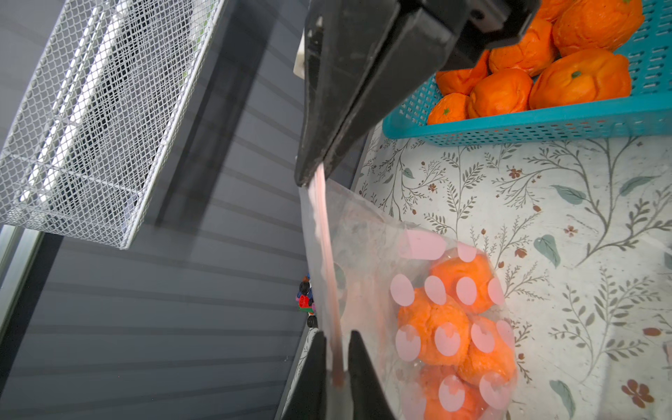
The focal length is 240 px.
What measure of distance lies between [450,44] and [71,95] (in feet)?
1.402

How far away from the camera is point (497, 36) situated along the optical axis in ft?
0.308

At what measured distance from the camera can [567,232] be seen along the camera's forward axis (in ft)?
0.827

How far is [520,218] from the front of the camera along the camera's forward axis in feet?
0.943

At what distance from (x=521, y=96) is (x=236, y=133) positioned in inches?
16.59

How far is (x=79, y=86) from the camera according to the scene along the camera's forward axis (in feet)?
0.955

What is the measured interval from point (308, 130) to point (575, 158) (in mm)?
324

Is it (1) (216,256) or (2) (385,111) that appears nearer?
(2) (385,111)

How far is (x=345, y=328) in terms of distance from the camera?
0.147 metres

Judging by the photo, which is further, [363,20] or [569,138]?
[569,138]

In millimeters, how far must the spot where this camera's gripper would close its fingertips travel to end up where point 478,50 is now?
130

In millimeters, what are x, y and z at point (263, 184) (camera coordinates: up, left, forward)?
(47, 144, 466)

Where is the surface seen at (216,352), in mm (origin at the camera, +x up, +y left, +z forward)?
(-260, 232, 459)

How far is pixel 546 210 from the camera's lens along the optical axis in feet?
0.887

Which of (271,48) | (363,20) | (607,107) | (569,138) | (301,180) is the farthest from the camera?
(271,48)

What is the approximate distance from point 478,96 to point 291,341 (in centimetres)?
57.3

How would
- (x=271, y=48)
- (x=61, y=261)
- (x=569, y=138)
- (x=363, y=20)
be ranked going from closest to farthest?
(x=363, y=20), (x=569, y=138), (x=61, y=261), (x=271, y=48)

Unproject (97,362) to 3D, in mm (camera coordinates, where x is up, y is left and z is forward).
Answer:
(-218, 364, 359)

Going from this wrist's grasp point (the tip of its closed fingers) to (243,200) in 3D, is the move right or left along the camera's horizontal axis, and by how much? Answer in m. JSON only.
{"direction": "left", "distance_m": 0.177}

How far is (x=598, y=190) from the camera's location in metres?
0.243

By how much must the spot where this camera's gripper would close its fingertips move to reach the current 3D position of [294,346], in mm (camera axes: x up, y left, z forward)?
(-256, 100, 468)

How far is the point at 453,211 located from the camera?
0.353 m

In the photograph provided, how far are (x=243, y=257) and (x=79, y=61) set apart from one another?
13.35 inches

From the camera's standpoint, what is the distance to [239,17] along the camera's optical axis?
1.315 ft

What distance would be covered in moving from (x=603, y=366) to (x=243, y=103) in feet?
1.814

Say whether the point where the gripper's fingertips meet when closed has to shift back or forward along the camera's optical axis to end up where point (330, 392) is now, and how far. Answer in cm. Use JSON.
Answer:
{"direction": "back", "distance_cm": 1.7}

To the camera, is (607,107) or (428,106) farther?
(428,106)
